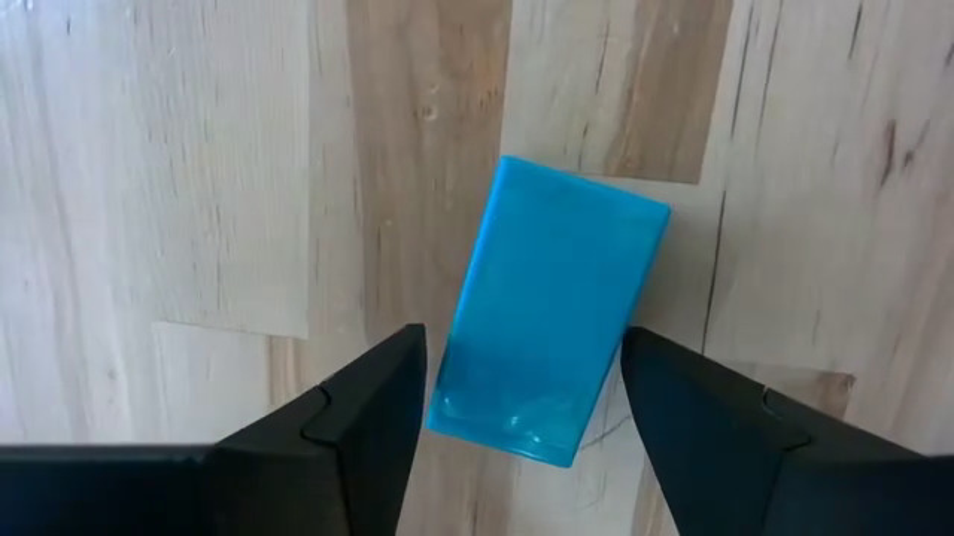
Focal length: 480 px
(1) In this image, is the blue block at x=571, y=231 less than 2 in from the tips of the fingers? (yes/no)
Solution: yes
